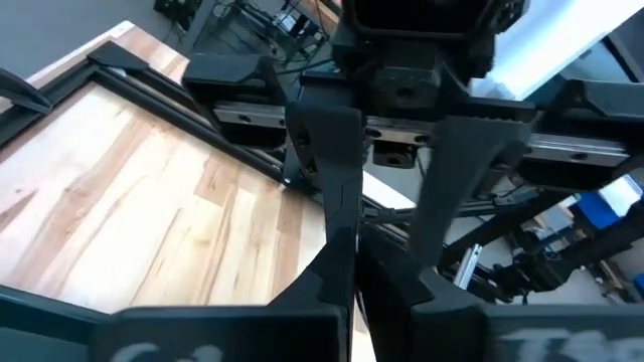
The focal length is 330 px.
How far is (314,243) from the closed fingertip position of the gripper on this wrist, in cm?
43.1

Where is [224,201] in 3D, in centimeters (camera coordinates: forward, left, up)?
(46.9, 14.4, -2.5)

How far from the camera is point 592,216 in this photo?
3.00 meters

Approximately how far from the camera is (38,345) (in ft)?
0.85

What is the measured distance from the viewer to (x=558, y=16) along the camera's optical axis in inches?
137.21

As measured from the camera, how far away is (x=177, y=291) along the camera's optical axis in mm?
352

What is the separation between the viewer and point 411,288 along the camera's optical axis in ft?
0.21

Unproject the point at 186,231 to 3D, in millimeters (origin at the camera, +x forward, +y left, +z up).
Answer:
(402, 171, -58)

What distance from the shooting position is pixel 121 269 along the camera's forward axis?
33.0 centimetres

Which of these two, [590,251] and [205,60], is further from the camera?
[590,251]

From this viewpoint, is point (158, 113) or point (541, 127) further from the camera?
point (158, 113)

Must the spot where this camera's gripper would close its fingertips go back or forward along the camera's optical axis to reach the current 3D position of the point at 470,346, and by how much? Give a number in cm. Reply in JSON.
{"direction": "back", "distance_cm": 7.0}

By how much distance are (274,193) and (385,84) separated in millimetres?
437

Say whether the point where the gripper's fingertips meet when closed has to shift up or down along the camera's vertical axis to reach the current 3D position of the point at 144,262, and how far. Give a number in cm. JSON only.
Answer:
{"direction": "down", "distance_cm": 6.5}

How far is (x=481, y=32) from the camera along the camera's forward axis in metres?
0.11

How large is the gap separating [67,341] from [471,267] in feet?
2.18

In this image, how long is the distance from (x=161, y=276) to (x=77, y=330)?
0.09 metres

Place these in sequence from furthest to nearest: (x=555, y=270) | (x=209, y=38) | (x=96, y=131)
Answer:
1. (x=209, y=38)
2. (x=555, y=270)
3. (x=96, y=131)

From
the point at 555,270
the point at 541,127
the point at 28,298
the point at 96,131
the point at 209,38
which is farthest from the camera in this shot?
the point at 209,38

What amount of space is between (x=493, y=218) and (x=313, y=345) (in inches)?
27.62

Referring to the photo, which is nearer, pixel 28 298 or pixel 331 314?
pixel 331 314

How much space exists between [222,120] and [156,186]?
0.31 meters

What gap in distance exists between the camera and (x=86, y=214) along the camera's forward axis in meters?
0.34

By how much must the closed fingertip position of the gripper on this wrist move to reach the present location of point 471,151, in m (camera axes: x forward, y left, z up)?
(0.005, -0.042, 0.031)

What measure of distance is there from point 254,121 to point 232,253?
0.31 metres

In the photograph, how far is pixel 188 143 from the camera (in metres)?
0.49

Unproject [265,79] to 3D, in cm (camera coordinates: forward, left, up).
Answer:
(13.6, 2.5, 4.4)
